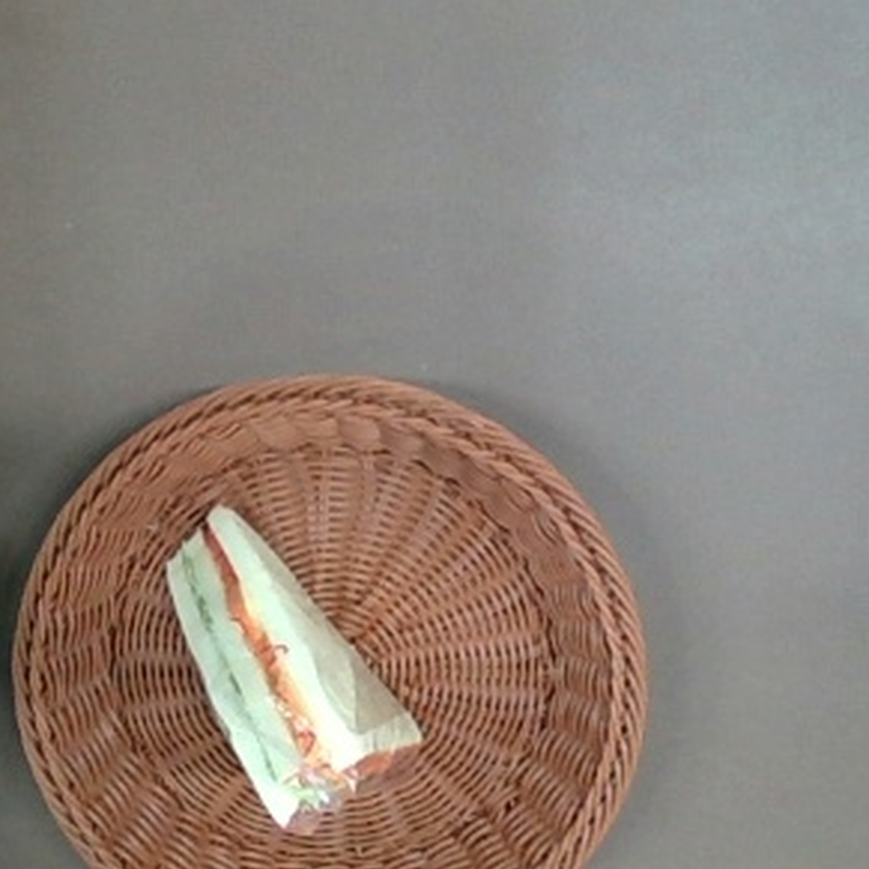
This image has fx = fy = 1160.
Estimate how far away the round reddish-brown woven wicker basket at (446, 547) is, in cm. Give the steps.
Real span ≈ 28.9 cm
Opposite edges: (16, 674), (643, 674)
Span in the image = 643 - 16 = 627 px
Distance from the camera = focal length · real span / span in the image = 1160 · 28.9 / 627 = 53.5 cm
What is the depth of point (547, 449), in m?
0.560
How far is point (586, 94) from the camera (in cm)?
52.6
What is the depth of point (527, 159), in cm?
53.4
